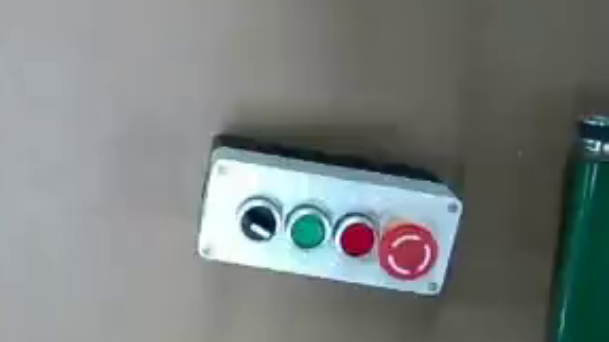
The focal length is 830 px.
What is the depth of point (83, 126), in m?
0.608
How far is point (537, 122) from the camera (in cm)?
60.7
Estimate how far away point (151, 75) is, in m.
0.600
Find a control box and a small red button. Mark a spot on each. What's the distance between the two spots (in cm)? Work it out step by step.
Control box: pixel (285, 211), depth ≈ 55.4 cm
Small red button: pixel (408, 253), depth ≈ 54.5 cm
Difference across the image ≈ 8.5 cm
Depth difference = 55.4 - 54.5 = 0.9 cm
Straight-line distance = √(difference across the image² + depth difference²) = √(8.5² + 0.9²) = 8.5 cm
